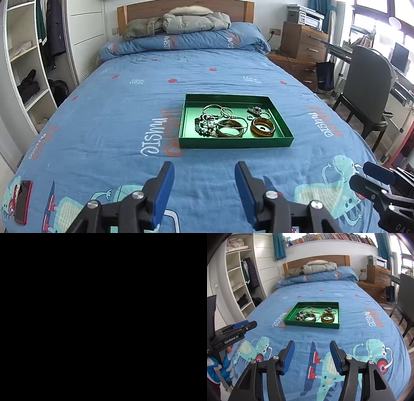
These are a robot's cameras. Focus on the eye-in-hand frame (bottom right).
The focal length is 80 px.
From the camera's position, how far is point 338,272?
1130 mm

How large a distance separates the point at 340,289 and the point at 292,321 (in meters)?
0.68

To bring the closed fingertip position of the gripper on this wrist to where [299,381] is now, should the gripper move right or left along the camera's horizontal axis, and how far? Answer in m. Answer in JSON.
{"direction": "left", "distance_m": 0.044}

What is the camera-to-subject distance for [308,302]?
0.57 meters

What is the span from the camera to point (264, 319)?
54.0 centimetres

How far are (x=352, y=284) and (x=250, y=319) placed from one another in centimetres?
133.5

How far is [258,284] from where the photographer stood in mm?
1223

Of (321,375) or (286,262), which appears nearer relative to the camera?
(321,375)

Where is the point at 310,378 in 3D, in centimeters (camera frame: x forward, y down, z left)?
(21.7, 19.4, 0.7)

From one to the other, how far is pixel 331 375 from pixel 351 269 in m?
1.65

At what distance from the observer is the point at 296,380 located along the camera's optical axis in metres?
0.22

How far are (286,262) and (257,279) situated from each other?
2.692 feet

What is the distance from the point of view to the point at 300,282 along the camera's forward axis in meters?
1.30

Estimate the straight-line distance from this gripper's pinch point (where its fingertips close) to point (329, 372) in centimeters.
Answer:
17.8

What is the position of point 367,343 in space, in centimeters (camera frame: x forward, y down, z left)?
(27.0, 9.4, -23.0)

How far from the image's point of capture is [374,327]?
0.32 meters

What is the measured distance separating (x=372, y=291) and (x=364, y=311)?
1317 mm

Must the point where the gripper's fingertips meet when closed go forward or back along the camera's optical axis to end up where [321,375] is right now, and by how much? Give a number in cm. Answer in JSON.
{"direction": "forward", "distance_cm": 9.3}

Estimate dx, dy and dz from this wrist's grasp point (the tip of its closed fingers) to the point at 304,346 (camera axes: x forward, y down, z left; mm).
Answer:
(192, 68, 35)

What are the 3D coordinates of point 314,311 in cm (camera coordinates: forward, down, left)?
(50.9, -6.2, -1.3)

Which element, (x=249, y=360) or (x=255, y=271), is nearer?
(x=249, y=360)

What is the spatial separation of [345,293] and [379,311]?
380mm

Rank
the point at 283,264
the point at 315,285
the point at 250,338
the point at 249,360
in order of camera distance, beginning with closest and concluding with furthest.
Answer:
the point at 249,360 → the point at 250,338 → the point at 315,285 → the point at 283,264

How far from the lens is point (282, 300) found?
30.37 inches

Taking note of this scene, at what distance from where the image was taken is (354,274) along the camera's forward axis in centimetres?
109.4

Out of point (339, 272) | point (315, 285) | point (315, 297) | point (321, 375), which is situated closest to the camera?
point (321, 375)

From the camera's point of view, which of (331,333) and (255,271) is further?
(255,271)
